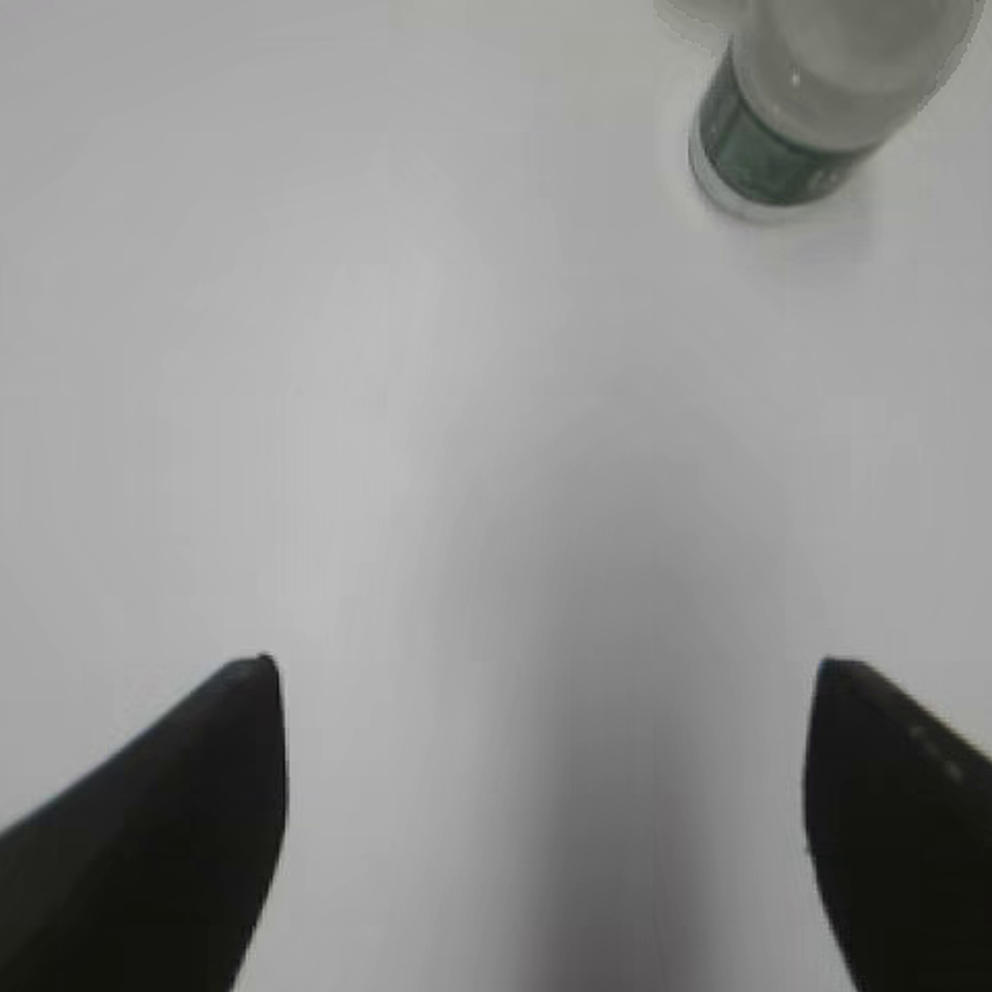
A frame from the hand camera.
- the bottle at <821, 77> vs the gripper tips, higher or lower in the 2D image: higher
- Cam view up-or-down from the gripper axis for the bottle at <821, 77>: up
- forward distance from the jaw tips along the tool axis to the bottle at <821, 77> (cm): 19
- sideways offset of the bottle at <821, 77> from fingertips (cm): right 8
